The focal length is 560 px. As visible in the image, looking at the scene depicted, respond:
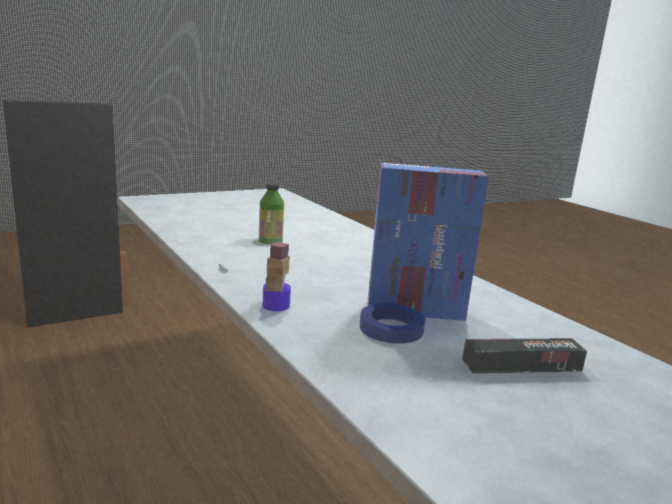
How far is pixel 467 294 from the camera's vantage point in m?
1.024

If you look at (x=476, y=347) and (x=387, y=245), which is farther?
(x=387, y=245)

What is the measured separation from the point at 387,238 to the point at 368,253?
1.281 feet

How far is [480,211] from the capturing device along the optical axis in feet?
3.202

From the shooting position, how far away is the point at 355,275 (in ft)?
4.038

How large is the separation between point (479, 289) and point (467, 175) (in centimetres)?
33.5

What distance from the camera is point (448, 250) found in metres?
1.000

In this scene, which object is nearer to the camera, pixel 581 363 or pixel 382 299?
pixel 581 363

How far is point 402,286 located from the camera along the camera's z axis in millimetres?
1024

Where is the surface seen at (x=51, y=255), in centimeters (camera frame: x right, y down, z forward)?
(-117.0, 1.4, 232.4)

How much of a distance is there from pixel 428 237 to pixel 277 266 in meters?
0.275

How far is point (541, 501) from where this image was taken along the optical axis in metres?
0.603

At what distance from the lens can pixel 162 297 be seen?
9.037ft

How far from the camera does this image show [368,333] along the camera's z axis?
95.0cm

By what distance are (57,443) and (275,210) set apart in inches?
39.75

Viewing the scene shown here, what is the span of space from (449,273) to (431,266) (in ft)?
0.117

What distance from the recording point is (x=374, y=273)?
101.8 cm

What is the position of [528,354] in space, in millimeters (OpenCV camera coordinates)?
(297, 158, 860)

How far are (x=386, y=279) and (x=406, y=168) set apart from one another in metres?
0.204

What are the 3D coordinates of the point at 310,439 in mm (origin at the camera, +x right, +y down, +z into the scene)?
(-81, 597, 1785)
